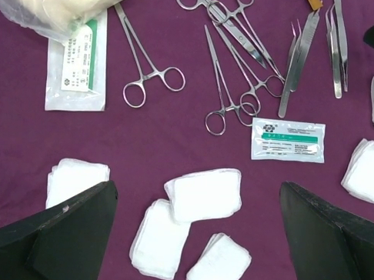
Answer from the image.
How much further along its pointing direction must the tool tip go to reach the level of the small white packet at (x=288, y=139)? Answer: Approx. 15.8 cm.
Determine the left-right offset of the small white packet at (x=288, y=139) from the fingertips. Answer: Right 10.0 cm.
